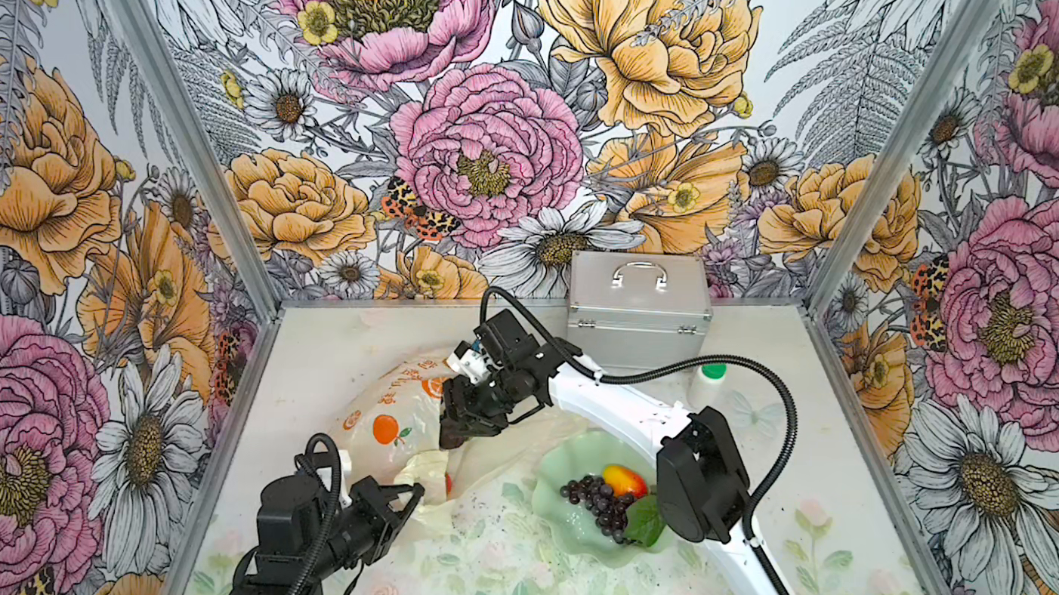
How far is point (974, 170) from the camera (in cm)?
85.9
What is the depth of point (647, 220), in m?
1.14
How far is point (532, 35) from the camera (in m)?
0.88
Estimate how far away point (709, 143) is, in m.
1.01
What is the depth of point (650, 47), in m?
0.89
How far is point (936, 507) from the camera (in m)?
0.93
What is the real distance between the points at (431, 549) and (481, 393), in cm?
26.3
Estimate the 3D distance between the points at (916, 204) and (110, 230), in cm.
126.3
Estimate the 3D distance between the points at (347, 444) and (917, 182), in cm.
102.8
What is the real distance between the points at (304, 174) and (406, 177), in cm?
18.6
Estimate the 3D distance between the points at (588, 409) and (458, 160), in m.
0.57
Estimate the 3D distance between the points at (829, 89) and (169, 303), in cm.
113.6
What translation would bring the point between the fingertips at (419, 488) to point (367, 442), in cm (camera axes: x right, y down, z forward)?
-8.5, -5.2, 5.7
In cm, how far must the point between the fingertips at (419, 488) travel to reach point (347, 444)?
13.6
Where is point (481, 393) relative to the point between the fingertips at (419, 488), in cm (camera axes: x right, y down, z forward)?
7.8, -12.3, 7.4
